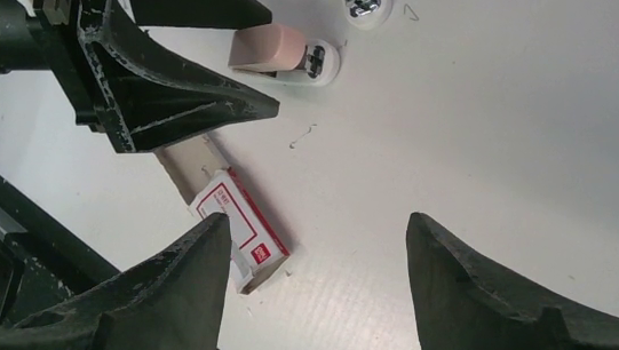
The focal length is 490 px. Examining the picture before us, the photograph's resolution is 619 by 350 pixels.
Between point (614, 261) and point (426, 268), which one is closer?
point (426, 268)

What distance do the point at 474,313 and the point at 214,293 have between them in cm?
6.6

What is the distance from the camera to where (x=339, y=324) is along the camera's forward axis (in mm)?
278

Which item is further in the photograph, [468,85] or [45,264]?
[45,264]

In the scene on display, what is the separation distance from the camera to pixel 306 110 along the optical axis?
298mm

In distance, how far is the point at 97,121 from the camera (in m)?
0.235

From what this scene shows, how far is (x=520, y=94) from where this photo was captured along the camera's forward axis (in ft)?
0.773

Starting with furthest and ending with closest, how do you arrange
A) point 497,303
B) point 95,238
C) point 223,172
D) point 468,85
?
point 95,238 > point 223,172 > point 468,85 > point 497,303

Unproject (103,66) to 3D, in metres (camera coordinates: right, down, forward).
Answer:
(-0.080, -0.042, 0.191)

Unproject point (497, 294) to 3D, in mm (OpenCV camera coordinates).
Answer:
(33, 21, 85)

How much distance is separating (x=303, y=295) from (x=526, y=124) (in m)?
0.156

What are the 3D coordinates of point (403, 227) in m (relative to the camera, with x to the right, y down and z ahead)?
(0.050, 0.028, 0.262)

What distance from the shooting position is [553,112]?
22.7 cm

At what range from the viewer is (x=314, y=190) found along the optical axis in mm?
292

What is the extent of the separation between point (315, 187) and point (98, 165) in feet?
0.659

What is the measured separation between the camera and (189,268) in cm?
10.1

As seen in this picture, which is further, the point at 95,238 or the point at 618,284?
the point at 95,238

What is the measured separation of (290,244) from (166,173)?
0.116 meters

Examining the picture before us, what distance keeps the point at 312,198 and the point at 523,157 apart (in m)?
0.119

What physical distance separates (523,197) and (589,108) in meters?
0.050

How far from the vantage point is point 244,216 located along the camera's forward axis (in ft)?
0.980

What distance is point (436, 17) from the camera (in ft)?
0.852

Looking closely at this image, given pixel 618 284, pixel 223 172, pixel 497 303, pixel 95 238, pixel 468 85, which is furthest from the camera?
pixel 95 238
